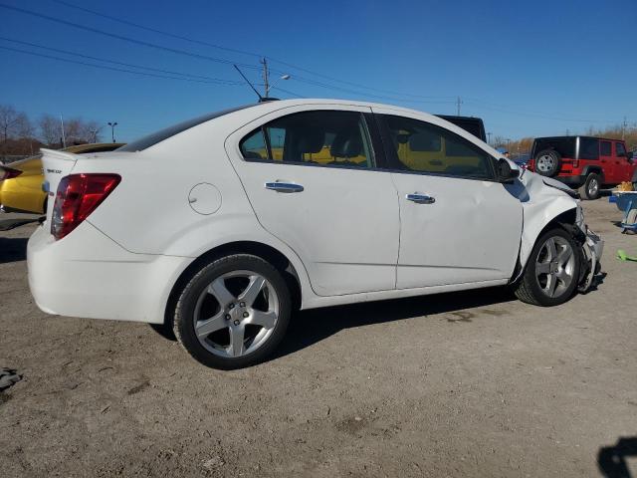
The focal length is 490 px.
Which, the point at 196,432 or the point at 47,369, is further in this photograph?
the point at 47,369

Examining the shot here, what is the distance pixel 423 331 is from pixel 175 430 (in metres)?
2.05

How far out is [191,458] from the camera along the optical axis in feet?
7.22

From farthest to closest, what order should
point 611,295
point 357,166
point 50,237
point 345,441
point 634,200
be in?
point 634,200 → point 611,295 → point 357,166 → point 50,237 → point 345,441

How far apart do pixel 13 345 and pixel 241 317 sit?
1.70m

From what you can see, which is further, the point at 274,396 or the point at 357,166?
the point at 357,166

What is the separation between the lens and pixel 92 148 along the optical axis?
7.76 meters

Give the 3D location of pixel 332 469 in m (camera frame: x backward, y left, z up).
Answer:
(-2.14, -0.06, -1.01)

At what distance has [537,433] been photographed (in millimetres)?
2410

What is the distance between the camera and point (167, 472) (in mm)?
2102

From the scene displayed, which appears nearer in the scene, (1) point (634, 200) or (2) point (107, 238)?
(2) point (107, 238)

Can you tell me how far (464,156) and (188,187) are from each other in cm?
226

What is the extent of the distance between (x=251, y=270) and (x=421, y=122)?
71.8 inches

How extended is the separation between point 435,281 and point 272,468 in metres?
2.02

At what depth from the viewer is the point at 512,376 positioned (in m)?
3.01

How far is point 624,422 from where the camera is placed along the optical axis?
2.50 m

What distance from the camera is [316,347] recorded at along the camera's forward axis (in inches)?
136

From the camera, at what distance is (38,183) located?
8.12m

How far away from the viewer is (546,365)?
125 inches

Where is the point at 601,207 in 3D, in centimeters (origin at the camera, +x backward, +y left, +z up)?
(-1406, -815, 90)

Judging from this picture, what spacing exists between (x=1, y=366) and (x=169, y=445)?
4.87 feet

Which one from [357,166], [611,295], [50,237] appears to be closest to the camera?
[50,237]

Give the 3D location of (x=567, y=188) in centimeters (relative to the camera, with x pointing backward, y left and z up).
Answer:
(-463, -236, 48)
